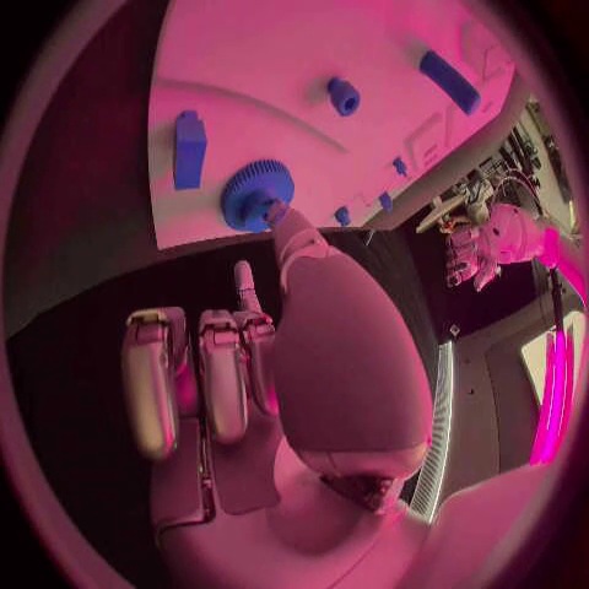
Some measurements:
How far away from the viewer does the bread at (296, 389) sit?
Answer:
I can't find the bread in this picture.
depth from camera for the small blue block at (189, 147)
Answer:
4.6 centimetres
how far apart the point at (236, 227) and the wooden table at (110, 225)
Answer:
No wooden table in view, so I can't say.
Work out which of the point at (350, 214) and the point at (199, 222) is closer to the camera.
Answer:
The point at (199, 222)
